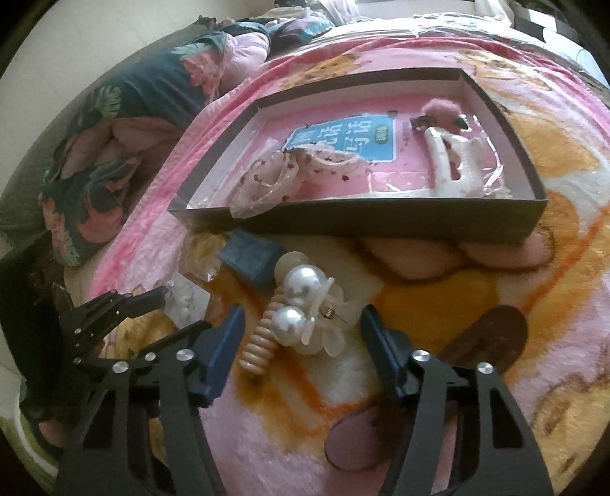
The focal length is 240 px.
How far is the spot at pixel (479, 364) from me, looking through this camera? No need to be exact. 6cm
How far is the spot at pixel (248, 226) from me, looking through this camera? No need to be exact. 17cm
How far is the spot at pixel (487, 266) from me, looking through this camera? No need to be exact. 10cm
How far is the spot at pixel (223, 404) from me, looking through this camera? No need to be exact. 11cm
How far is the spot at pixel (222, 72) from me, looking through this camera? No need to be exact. 46cm
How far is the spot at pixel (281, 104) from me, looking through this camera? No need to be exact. 30cm
